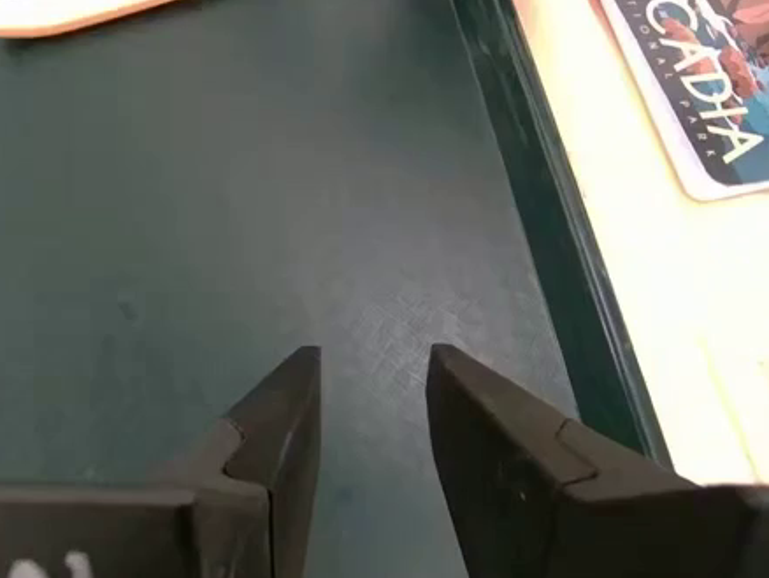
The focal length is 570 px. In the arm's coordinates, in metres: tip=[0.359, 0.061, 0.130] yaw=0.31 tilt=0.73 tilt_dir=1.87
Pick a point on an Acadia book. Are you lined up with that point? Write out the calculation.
Acadia book: pixel (718, 76)
Going straight down, the gripper lands at: (346, 438)
Offset right in the image ~ 0.197 m
Offset up in the image ~ 0.184 m
Image right, in the arm's axes = (cos(yaw), sin(yaw)) = (cos(0.31), sin(0.31)) = (0.952, 0.305)
Image up, in the arm's axes = (-sin(yaw), cos(yaw)) = (-0.305, 0.952)
Move = offset right * image right + offset up * image up = 0.197 * (0.952, 0.305) + 0.184 * (-0.305, 0.952) = (0.131, 0.235) m
New position = tip + move = (0.359, 0.061) + (0.131, 0.235) = (0.490, 0.296) m
Length of the move = sqrt(0.131**2 + 0.235**2) = 0.269 m
Lined up (within 0.02 m)? 0.269 >= 0.02, so no
